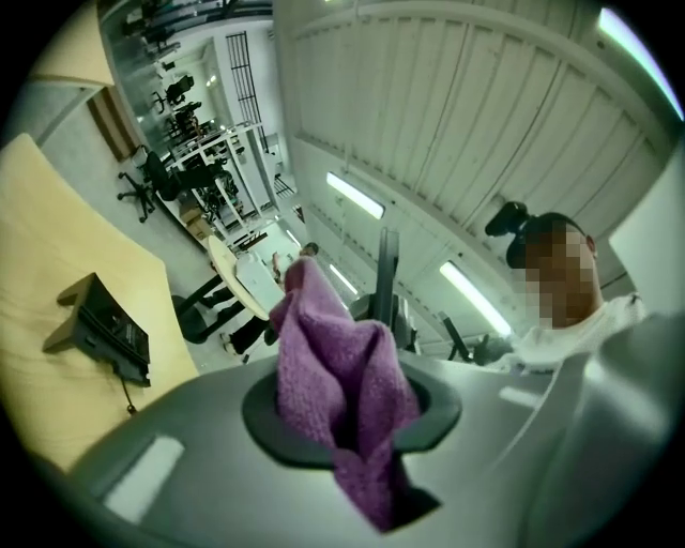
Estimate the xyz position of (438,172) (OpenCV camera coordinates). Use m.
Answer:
(0.907, -0.917, 1.270)

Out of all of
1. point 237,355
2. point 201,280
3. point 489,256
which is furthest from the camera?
point 201,280

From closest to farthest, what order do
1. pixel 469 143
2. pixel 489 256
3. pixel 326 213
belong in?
pixel 469 143 < pixel 489 256 < pixel 326 213

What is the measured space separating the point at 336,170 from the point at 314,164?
65.6 centimetres

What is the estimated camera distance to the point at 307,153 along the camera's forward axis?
260.8cm

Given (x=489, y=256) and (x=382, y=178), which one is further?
(x=382, y=178)

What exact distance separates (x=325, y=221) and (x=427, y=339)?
3702 millimetres

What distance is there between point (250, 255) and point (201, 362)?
100.6 centimetres

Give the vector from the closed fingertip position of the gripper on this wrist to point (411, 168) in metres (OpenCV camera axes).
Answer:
(0.712, -1.108, 1.347)

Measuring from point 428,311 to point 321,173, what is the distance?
3242mm

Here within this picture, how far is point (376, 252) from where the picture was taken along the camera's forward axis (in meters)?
3.015

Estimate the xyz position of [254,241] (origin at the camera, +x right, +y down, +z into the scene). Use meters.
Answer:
(-3.035, -0.978, 5.159)

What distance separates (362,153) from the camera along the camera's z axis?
1.804m

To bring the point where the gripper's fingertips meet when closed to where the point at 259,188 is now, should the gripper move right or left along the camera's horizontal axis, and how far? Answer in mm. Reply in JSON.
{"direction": "left", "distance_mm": 2897}

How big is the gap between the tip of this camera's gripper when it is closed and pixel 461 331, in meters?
3.131

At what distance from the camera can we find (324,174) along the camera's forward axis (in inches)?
105.19

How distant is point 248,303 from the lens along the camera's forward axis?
1.052m

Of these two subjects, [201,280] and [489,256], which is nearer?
[489,256]

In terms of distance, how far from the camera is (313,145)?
2173 millimetres

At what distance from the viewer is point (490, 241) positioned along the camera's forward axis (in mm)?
1228

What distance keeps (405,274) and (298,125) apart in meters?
3.237

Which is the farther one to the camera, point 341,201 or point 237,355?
point 341,201

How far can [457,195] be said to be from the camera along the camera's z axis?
1.257m

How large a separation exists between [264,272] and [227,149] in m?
2.040

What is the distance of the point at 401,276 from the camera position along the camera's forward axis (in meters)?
2.816

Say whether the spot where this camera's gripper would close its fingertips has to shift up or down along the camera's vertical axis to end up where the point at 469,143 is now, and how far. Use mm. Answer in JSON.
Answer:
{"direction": "up", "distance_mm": 1051}

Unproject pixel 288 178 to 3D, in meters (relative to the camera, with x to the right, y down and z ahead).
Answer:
(-2.554, -4.350, 6.911)
